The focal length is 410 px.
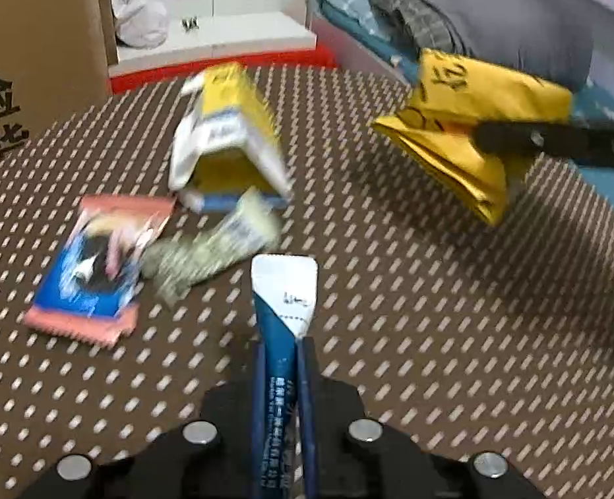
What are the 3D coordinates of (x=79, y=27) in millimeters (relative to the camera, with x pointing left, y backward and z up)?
(403, -567, 406)

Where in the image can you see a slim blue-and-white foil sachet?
(283, 337)

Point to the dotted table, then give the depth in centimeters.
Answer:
(405,305), 20.4 centimeters

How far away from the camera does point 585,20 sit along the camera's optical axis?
1110 millimetres

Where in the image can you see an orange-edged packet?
[94,271]

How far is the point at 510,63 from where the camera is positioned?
107.7 cm

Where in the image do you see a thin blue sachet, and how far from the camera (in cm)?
(283, 371), 10.8 cm

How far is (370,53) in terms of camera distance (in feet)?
3.851

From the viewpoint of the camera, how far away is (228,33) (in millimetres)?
1184

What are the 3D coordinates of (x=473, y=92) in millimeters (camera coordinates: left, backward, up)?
(-92, -196, 85)

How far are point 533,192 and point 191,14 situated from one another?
1402mm

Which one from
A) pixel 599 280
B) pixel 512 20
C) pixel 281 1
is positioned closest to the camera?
pixel 599 280

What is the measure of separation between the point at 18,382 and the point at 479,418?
0.218 m

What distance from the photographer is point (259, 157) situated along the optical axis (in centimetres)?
21.3

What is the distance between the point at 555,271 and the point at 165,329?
0.240m

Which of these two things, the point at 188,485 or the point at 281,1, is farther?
the point at 281,1

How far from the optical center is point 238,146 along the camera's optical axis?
20.3 centimetres

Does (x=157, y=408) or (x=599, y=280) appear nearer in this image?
(x=157, y=408)

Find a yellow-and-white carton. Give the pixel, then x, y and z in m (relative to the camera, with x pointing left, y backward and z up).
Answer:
(226, 139), at (0.040, -0.198, 0.056)

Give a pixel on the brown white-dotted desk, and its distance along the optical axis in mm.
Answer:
[471,337], 196 mm

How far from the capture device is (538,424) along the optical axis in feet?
0.545

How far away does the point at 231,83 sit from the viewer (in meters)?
0.240

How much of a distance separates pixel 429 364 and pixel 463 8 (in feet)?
3.817
